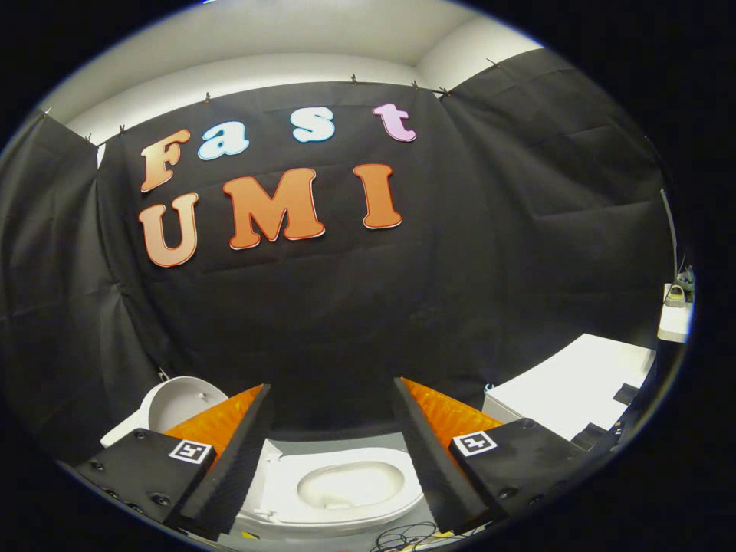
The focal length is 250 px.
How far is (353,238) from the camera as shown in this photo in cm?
103.0

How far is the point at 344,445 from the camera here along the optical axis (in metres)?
1.019

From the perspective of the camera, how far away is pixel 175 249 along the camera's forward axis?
857 millimetres

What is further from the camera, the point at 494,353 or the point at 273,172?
the point at 494,353

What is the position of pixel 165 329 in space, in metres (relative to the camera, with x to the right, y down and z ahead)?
(-0.979, 0.295, 0.906)

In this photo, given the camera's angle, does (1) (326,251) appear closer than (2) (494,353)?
Yes

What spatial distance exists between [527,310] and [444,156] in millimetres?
988

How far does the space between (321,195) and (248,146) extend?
463mm

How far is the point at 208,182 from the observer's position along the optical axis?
0.876 m

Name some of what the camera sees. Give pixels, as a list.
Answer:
- toilet (339,491)

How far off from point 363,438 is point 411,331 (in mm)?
726

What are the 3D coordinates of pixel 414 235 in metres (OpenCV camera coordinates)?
(0.209, -0.204, 1.091)

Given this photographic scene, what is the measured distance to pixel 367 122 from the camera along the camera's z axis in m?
1.062

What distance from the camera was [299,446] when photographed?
1013 millimetres

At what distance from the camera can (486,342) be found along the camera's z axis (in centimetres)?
112.5

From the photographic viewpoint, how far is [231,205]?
904mm

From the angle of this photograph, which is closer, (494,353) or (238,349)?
(238,349)

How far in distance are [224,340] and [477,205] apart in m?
1.410
